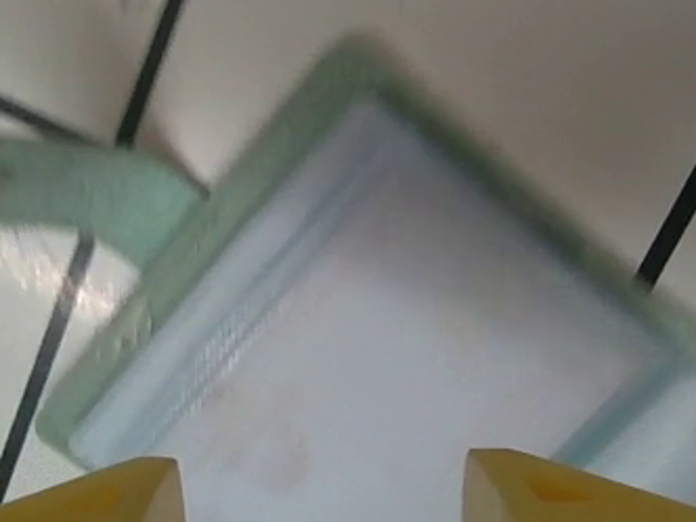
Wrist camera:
**Question:** From this vantage point, how far off is the spot at pixel (233, 416)? [m] Return JSON.
**Answer:** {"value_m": 0.165}

**Question:** Say the depth of the spot at pixel (225, 386). [m] Return JSON.
**Answer:** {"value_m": 0.165}

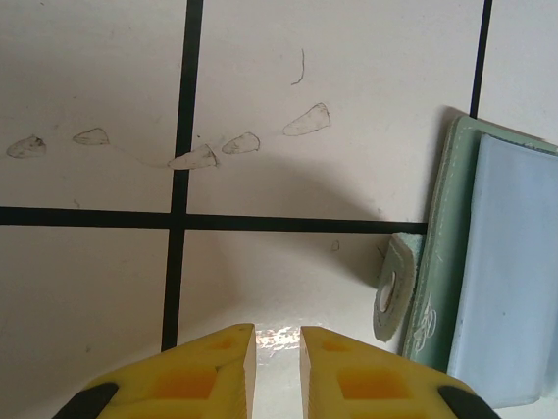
**Question:** From this vantage point, how far off is the spot at pixel (58, 9)? [m] Return JSON.
**Answer:** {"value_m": 0.080}

**Question:** Say the depth of the spot at pixel (279, 5). [m] Return JSON.
**Answer:** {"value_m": 0.101}

